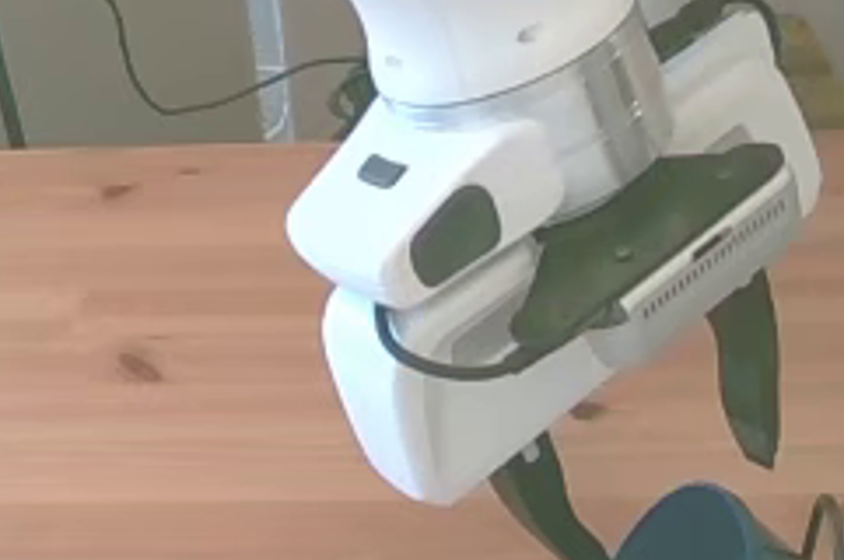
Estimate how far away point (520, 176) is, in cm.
41.3
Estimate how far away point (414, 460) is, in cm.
44.1
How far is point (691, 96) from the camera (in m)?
0.469
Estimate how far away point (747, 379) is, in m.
0.528
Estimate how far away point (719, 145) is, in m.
0.484
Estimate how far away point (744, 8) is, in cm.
49.1
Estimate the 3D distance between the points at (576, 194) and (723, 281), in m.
0.111
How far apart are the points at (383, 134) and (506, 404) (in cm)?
9.9
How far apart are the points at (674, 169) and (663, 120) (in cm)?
3.8
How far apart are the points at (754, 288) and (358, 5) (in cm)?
19.8
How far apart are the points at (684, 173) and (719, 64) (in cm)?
3.9
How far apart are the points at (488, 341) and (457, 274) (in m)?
0.035
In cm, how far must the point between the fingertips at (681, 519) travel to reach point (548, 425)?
9.9
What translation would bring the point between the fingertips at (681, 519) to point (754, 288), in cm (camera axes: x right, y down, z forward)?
2.3, -9.3, -2.6
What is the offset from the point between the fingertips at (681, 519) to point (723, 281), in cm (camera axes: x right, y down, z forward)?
0.9, -9.5, -3.6
